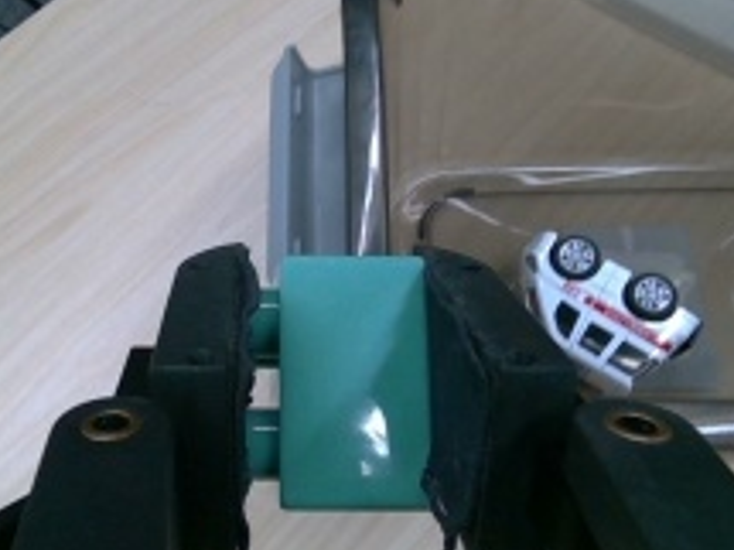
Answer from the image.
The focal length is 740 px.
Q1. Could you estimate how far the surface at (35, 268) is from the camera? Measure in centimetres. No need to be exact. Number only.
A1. 32

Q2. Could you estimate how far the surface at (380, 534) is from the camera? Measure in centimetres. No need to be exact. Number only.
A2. 28

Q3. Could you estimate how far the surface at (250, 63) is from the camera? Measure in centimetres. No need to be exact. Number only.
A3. 37

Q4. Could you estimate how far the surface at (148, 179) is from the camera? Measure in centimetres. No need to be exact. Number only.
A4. 34

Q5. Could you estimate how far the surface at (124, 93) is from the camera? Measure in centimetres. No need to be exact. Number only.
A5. 36

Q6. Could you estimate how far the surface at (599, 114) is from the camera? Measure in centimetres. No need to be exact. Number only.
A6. 36

